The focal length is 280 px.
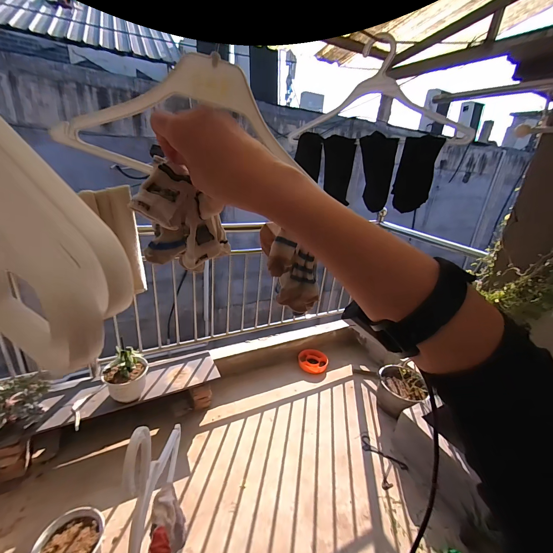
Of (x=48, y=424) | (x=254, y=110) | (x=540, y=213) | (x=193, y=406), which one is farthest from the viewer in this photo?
(x=193, y=406)

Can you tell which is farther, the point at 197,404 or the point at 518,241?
the point at 197,404

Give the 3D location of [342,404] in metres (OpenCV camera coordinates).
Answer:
(0.485, 0.939, 2.074)

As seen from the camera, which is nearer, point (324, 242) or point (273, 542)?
point (324, 242)

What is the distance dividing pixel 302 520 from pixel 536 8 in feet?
10.249

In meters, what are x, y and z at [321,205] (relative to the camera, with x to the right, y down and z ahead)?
(0.035, -0.055, 0.218)

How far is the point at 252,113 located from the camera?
0.283 m

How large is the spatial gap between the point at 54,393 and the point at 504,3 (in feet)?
10.731

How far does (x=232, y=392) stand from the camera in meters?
2.153

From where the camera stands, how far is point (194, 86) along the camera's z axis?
29.3cm

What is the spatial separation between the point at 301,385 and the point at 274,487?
29.43 inches

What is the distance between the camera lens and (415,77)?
2.070 m

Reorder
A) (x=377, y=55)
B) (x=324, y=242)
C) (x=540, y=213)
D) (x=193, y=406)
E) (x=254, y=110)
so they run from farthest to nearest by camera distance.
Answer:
1. (x=377, y=55)
2. (x=193, y=406)
3. (x=540, y=213)
4. (x=254, y=110)
5. (x=324, y=242)

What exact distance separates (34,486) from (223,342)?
1.249 meters

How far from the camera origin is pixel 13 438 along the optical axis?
4.865 feet

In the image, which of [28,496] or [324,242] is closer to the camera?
[324,242]

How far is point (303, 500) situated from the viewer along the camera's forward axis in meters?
1.484

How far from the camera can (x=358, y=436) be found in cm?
185.8

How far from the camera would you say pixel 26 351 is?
66.24 inches

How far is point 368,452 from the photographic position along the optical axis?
5.711 ft

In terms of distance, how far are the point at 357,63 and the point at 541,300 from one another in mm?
2164

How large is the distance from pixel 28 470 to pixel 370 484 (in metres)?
1.900

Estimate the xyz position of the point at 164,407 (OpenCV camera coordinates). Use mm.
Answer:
(-757, 886, 1906)
